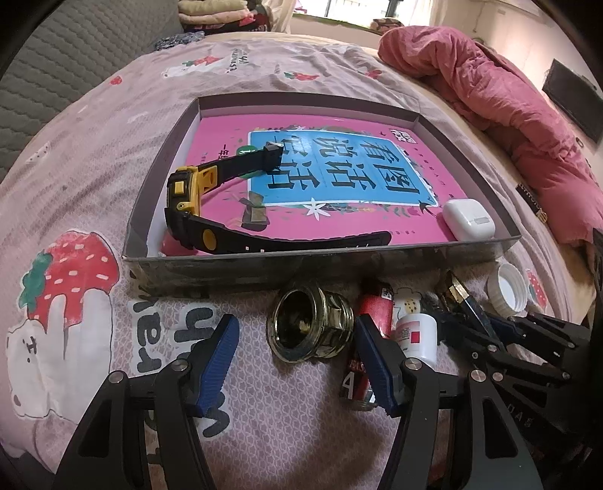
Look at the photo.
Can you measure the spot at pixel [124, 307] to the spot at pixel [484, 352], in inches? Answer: 8.7 inches.
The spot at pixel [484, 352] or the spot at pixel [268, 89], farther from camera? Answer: The spot at pixel [268, 89].
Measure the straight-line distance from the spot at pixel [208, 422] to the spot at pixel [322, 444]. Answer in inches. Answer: 2.3 inches.
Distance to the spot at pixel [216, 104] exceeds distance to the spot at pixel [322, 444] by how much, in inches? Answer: 4.9 inches.
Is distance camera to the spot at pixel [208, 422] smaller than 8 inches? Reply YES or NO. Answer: YES.
